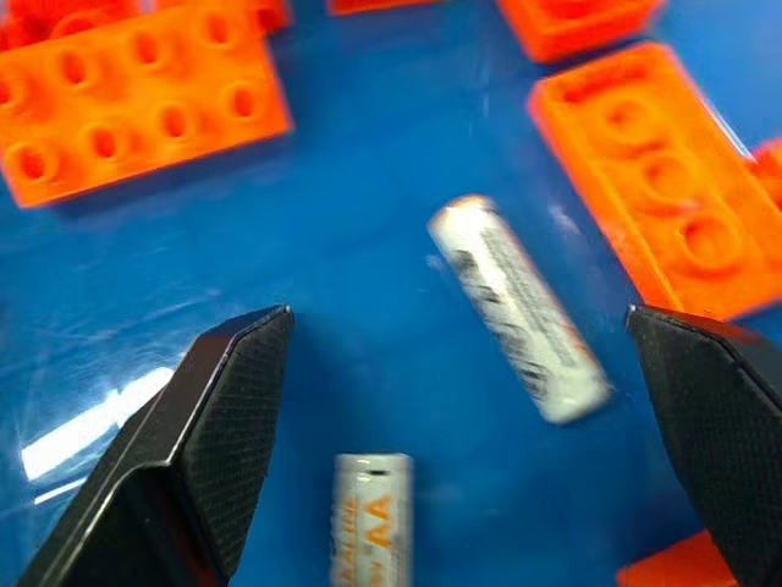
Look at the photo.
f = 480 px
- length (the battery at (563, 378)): 5 centimeters
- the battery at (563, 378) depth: 9 centimeters
